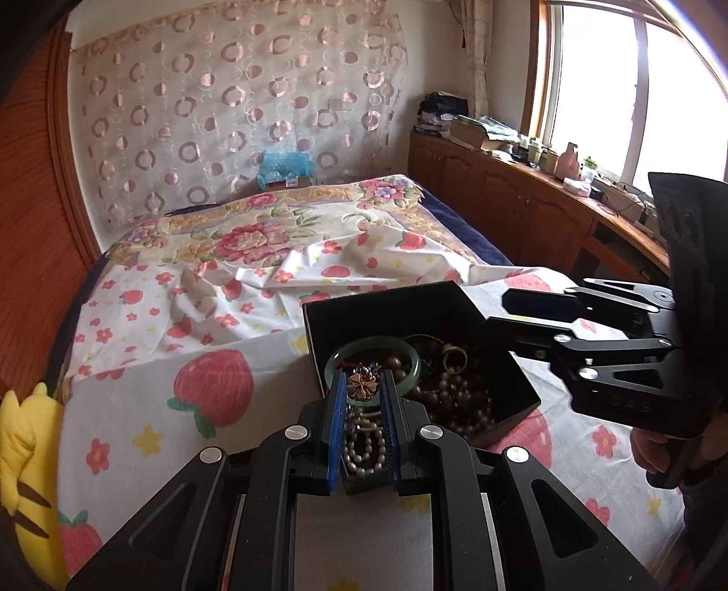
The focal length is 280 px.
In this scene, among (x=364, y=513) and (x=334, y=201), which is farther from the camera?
(x=334, y=201)

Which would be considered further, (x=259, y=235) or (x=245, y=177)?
(x=245, y=177)

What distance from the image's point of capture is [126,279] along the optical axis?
0.651 metres

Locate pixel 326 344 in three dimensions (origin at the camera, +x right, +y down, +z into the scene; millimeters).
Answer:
(-30, 28, 219)

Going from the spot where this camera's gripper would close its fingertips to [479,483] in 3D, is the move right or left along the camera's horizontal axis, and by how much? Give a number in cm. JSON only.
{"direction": "right", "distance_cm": 3.3}

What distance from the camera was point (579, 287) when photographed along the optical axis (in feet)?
0.483

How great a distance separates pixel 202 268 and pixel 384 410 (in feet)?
2.674

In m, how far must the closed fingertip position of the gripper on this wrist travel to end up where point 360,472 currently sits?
0.077

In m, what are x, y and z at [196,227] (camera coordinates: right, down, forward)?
(-0.689, -0.340, 0.973)

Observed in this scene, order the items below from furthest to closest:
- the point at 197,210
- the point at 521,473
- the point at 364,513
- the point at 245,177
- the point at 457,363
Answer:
the point at 245,177 → the point at 197,210 → the point at 457,363 → the point at 364,513 → the point at 521,473

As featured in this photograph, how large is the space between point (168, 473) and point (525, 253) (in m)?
1.585

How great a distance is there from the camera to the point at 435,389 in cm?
19.7

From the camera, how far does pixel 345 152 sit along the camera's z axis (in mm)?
1766

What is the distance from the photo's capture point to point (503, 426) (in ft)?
0.458

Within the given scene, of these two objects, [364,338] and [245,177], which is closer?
[364,338]

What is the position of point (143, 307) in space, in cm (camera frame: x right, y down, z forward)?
(-60.9, -0.6, 59.7)

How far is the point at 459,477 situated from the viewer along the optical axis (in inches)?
2.29

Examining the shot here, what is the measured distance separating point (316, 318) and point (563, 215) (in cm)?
133.0

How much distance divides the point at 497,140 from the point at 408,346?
1.680m

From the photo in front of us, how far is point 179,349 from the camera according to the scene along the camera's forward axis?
18.77 inches

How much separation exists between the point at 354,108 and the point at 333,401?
2.037m

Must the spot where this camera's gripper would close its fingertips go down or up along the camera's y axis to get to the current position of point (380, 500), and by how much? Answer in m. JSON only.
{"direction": "down", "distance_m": 0.089}

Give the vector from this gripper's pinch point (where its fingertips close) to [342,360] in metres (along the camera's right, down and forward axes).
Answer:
(-0.017, 0.006, 0.089)

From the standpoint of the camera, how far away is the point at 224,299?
0.643 metres

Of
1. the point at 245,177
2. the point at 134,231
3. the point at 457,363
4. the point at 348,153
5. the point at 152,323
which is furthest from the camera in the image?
the point at 348,153

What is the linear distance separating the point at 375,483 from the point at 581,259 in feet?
4.544

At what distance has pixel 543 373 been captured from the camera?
8.90 inches
